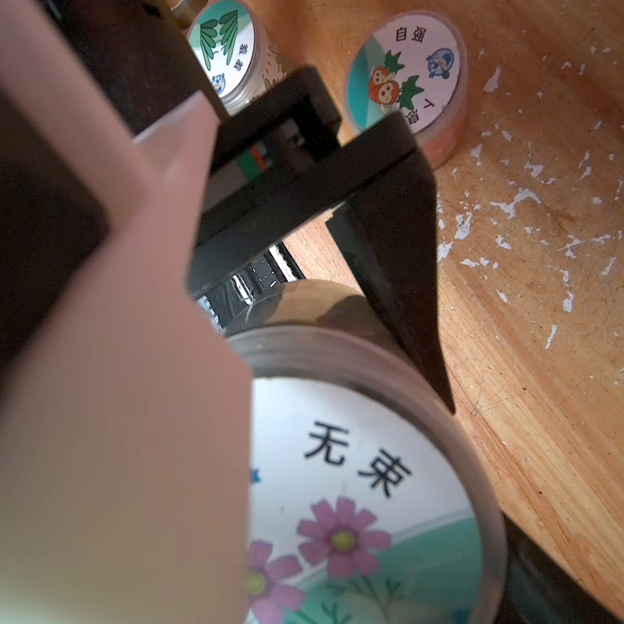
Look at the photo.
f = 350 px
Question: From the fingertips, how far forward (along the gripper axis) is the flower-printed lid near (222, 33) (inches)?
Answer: 12.0 in from the fingertips.

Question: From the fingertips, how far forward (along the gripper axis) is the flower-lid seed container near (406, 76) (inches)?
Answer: 8.5 in from the fingertips.

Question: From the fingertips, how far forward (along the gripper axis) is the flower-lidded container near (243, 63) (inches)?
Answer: 11.2 in from the fingertips.

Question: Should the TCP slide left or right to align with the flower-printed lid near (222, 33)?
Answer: Left for the flower-printed lid near (222, 33).

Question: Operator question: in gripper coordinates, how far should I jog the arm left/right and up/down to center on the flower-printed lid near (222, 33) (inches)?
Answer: The sideways and vertical offset from the gripper's axis to the flower-printed lid near (222, 33) is 2.7 in left and 5.8 in up.

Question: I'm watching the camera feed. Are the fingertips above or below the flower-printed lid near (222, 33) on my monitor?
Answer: In the frame, the fingertips are below the flower-printed lid near (222, 33).

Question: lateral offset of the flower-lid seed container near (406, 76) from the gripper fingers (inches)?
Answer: Roughly 2.9 in right for the flower-lid seed container near (406, 76).

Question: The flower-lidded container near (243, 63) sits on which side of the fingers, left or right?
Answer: Looks like left.

